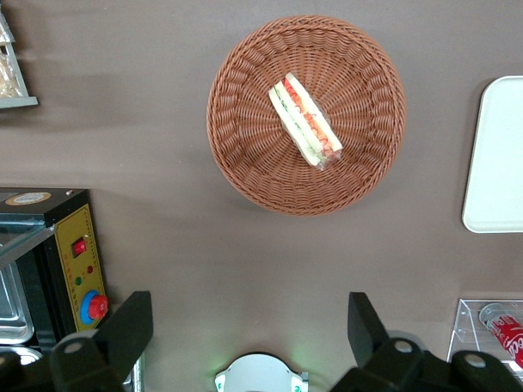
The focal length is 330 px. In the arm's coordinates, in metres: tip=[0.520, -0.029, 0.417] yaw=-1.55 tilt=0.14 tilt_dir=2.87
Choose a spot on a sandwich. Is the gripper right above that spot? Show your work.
Sandwich: at (305, 120)
Spot straight below the gripper: (278, 150)
Gap right in the image ≈ 0.041 m
Gap up in the image ≈ 0.055 m
Image right, in the arm's axes = (cos(yaw), sin(yaw)) = (cos(-1.55), sin(-1.55)) = (0.021, -1.000)
Image up, in the arm's axes = (-sin(yaw), cos(yaw)) = (1.000, 0.021)
Move = gap right × image right + gap up × image up = 0.041 × (0.021, -1.000) + 0.055 × (1.000, 0.021) = (0.056, -0.040) m
Goal = tip + move = (0.520, -0.029) + (0.056, -0.040) = (0.576, -0.069) m
Length of the move = √(0.056² + (-0.040)²) = 0.069 m
Lined up (within 0.02 m)? 0.069 ≥ 0.02, so no
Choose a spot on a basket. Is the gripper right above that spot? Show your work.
Basket: at (249, 164)
Spot straight below the gripper: (278, 150)
Gap right in the image ≈ -0.048 m
Gap up in the image ≈ -0.024 m
Image right, in the arm's axes = (cos(yaw), sin(yaw)) = (cos(-1.55), sin(-1.55)) = (0.021, -1.000)
Image up, in the arm's axes = (-sin(yaw), cos(yaw)) = (1.000, 0.021)
Move = gap right × image right + gap up × image up = -0.048 × (0.021, -1.000) + (-0.024) × (1.000, 0.021) = (-0.025, 0.047) m
Goal = tip + move = (0.520, -0.029) + (-0.025, 0.047) = (0.495, 0.018) m
Length of the move = √((-0.025)² + 0.047²) = 0.053 m
Lined up (within 0.02 m)? 0.053 ≥ 0.02, so no
